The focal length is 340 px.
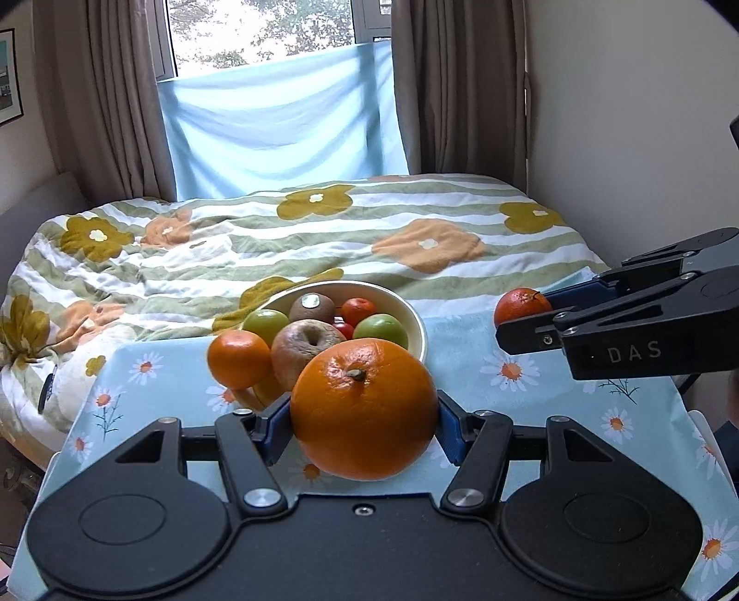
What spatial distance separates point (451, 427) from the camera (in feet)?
0.36

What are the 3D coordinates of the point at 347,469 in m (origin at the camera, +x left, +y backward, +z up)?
(0.006, -0.116, -0.053)

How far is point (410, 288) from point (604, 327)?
2.107ft

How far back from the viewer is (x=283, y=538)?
51 mm

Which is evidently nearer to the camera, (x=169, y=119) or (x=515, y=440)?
(x=515, y=440)

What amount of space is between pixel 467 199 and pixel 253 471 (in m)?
1.16

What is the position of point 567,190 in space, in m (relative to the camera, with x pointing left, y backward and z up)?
(-0.751, -1.041, 0.478)

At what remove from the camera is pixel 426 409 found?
0.387ft

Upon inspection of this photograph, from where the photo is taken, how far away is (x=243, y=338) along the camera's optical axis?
0.955 ft

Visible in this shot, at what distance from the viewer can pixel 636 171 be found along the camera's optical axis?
2.195 ft

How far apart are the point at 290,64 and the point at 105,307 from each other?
4.042 feet

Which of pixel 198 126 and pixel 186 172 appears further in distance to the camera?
pixel 186 172

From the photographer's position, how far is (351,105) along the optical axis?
1336mm

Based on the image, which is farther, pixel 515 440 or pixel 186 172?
pixel 186 172

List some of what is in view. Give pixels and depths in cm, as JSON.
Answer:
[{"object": "bed", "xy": [324, 241], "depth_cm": 93.8}, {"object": "table", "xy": [463, 370], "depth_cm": 33.6}]

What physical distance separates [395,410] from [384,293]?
10.90 inches

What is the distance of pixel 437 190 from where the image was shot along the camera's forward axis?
111.5 centimetres

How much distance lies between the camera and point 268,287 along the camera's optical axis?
2.641ft
